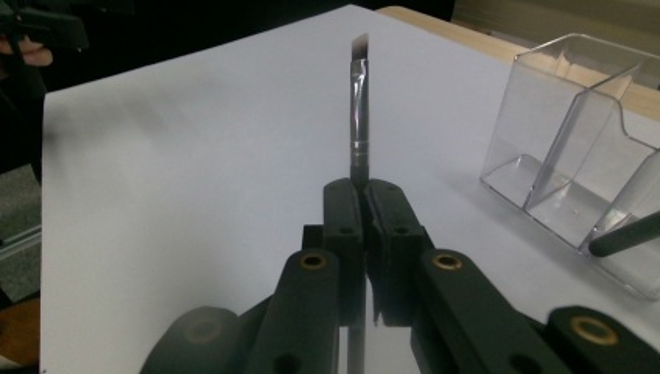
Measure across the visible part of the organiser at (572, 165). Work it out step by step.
Real size ≈ 13.6 cm
Edge pixels: (570, 35), (570, 245)
Size in pixels = 245 - 35 = 210 px
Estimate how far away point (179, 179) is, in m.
0.30
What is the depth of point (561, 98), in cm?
18.5
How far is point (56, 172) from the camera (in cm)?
32.3
